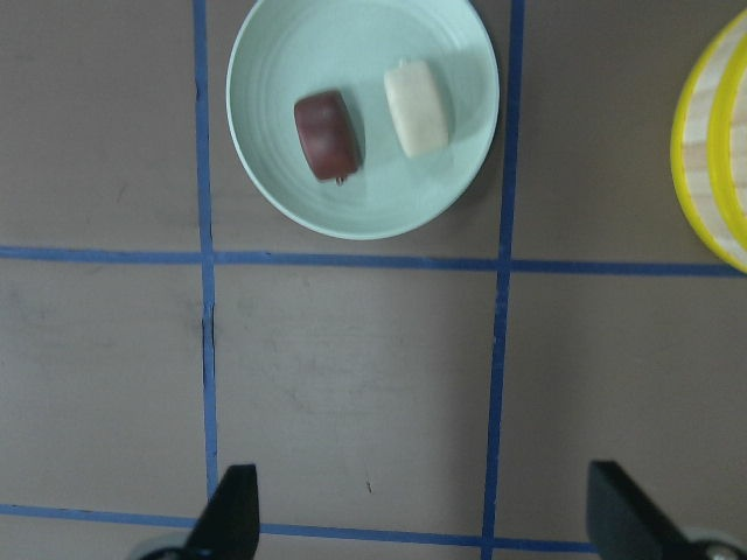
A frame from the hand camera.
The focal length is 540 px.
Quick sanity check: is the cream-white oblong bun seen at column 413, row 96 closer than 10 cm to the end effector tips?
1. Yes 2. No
2. No
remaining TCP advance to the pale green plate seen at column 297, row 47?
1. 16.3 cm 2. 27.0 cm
2. 27.0 cm
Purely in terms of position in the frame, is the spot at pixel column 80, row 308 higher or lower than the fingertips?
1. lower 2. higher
2. higher
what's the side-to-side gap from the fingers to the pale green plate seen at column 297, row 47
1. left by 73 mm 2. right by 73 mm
1. left by 73 mm
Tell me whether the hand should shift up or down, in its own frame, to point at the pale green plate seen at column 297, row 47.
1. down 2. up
2. up
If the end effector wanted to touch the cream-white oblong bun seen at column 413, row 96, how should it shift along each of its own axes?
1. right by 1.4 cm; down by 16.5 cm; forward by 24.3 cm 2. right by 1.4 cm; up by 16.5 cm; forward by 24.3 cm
2. right by 1.4 cm; up by 16.5 cm; forward by 24.3 cm
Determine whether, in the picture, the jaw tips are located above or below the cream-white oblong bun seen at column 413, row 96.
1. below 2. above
1. below
